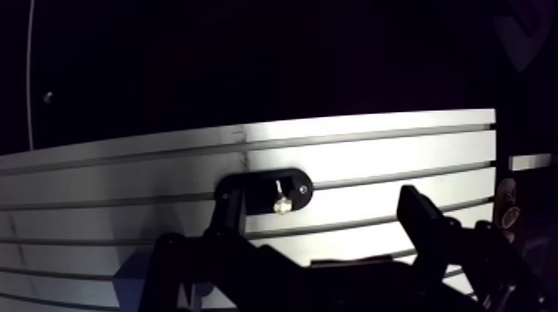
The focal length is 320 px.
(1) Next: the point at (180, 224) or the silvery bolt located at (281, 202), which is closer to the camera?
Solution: The silvery bolt located at (281, 202)
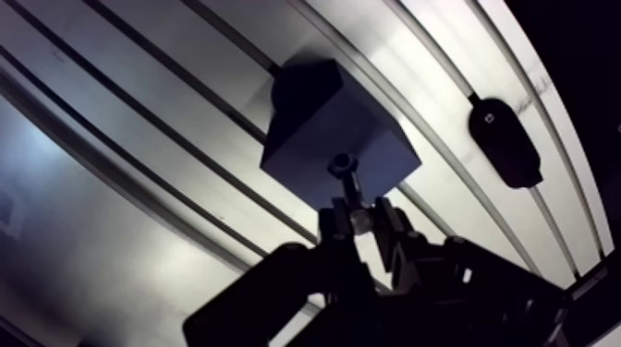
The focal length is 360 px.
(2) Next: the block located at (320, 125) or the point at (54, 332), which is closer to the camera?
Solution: The block located at (320, 125)
